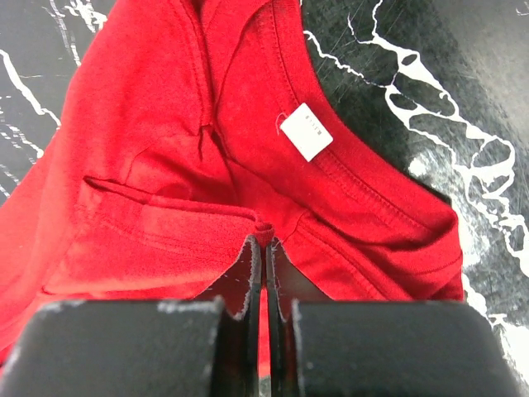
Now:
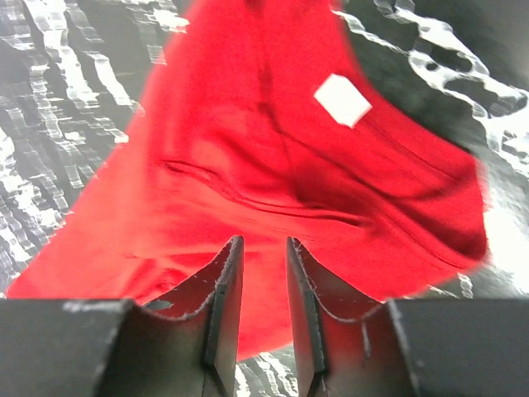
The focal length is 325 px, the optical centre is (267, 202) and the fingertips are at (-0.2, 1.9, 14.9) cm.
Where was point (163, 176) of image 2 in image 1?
[83, 198]
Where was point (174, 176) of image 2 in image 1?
[97, 197]
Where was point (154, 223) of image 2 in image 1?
[73, 251]
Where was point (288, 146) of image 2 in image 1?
[237, 175]
